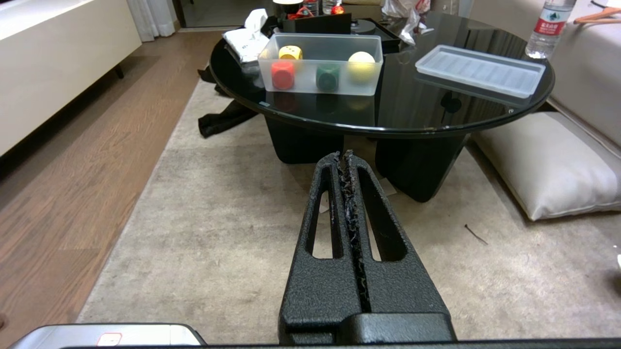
- i need the depth for the rug at [219, 252]
Reply in plain English.
- It's roughly 0.875 meters from the lens.
- How far does the camera sit from the spot at pixel [96, 120]? Reply in plain English.
- Somewhere near 1.430 meters.
- Check which of the spot at pixel [364, 147] and the spot at pixel [238, 320] is farther from the camera. Reply in plain English.
- Probably the spot at pixel [364, 147].
- The spot at pixel [324, 114] and the spot at pixel [544, 223]: which one is nearer to the camera? Reply in plain English.
- Looks like the spot at pixel [324, 114].
- Between the spot at pixel [544, 223] and the spot at pixel [454, 203], how far is it? Reply in plain English.
- The distance is about 0.262 meters.
- how far away is the rug at [219, 252] from the spot at pixel [364, 147]
Reply in plain English.
- Best guess: 0.654 meters.
